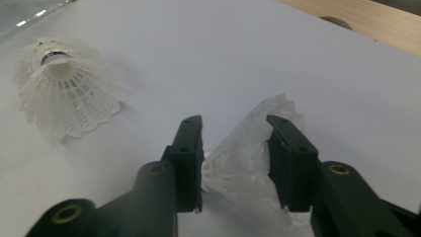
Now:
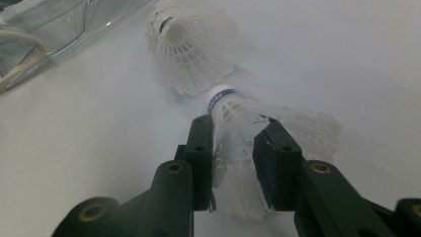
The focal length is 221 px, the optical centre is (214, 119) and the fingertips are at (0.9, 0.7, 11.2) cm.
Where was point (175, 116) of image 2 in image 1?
[58, 160]
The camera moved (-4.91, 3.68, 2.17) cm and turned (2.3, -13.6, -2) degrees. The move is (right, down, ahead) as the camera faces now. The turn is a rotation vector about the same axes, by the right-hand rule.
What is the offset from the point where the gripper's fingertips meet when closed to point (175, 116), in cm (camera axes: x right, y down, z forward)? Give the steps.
In image 1: (58, 160)
Lens distortion: small
Without the rotation = (58, 160) rotated by (-2.3, 13.6, 2) degrees = (124, 160)
Parallax in x = 124 - 175 = -51 px
Pixels from centre = 124 - 214 = -90 px
Depth = (focal length * move right - pixels from centre * move ahead) / parallax = (221 * (-4.91) - (-90) * 2.17) / (-51) = (-1085.11 - (-195.3)) / (-51) = -889.81 / (-51) = 17.4 cm
Right of the camera = (x - centre x) * depth / focal length = (175 - 214) * 17.4 / 221 = -3.1 cm
Down from the camera = (y - centre y) * depth / focal length = (116 - 119) * 17.4 / 221 = -0.2 cm
From the fingertips = (right, down, depth) - fingertips = (-3.1, -0.2, 17.4) - (0.9, 0.7, 11.2) = (-4.0, -0.9, 6.2) cm
Would closing now pinch that exact spot? no
